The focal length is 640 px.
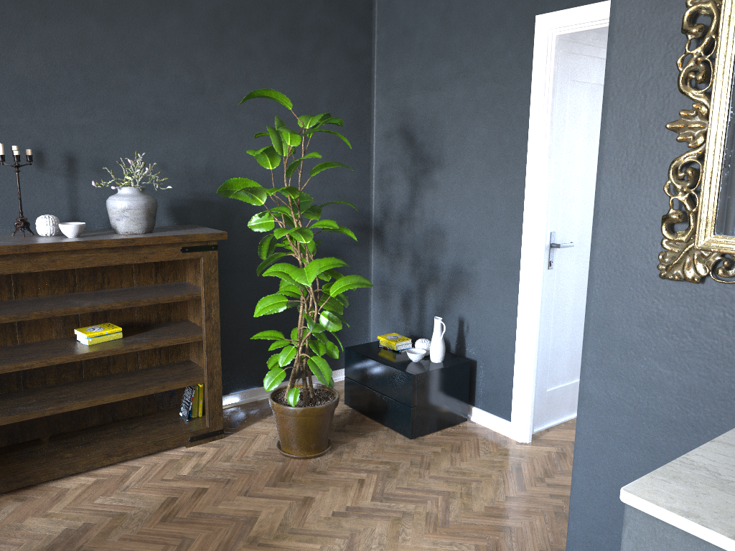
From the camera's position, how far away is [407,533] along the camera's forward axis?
106 inches

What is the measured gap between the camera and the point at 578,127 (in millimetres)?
3534

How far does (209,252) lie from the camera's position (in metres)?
3.35

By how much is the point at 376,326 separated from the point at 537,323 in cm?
144

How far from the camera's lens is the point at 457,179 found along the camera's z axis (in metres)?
3.81

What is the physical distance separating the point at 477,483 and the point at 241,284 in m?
1.85

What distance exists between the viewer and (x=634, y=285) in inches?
68.9

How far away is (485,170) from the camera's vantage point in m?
3.63

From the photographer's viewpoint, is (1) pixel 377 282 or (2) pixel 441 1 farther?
(1) pixel 377 282

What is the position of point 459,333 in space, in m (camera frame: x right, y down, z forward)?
(0.57, 0.30, 3.94)

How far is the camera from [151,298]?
3245 millimetres

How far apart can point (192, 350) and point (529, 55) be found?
248 cm

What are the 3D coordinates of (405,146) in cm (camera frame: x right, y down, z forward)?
(25, -91, 415)

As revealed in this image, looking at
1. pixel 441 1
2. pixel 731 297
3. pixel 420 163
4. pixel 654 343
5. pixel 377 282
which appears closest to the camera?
pixel 731 297

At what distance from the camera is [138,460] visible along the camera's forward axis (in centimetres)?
331

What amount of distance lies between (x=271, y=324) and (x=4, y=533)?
6.25 ft

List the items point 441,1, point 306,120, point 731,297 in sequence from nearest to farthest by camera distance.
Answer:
point 731,297, point 306,120, point 441,1

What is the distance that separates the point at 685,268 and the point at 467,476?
1.90 m

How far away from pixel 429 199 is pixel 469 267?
535 mm

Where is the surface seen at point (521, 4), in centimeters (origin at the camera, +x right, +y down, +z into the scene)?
(80, -146, 331)

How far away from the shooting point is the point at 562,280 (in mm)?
3674

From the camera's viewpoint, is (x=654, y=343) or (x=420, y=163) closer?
(x=654, y=343)

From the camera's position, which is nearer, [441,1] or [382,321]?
[441,1]
